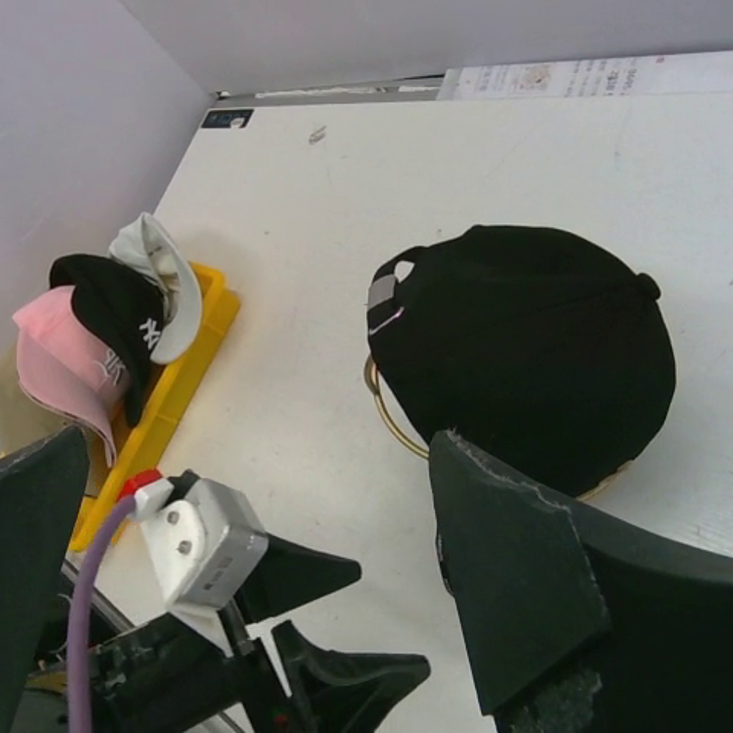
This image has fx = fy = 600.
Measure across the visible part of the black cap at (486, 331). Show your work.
Physical span ~ 17.7 cm
Edge pixels: (372, 289), (669, 401)
Span in pixels = sqrt((669 - 372)**2 + (401 - 289)**2) = 317 px
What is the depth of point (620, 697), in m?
0.069
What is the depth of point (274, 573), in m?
0.367
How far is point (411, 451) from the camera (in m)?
0.563
